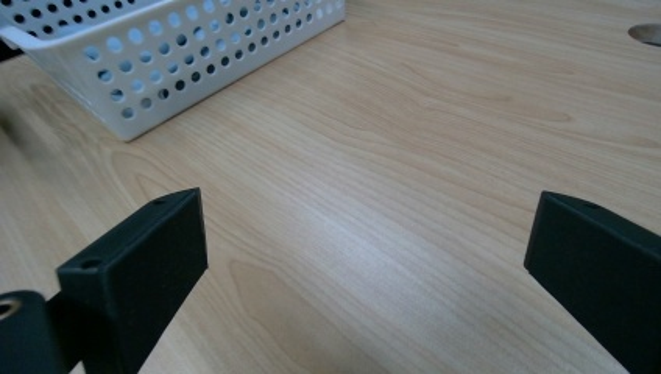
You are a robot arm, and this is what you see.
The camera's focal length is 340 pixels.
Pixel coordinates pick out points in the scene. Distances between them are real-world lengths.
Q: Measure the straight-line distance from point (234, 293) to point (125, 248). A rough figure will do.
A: 0.11 m
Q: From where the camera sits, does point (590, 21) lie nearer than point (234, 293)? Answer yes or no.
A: No
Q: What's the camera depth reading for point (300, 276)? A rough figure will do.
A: 0.17 m
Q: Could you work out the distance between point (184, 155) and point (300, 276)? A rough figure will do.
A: 0.13 m
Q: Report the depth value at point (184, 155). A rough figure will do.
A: 0.25 m
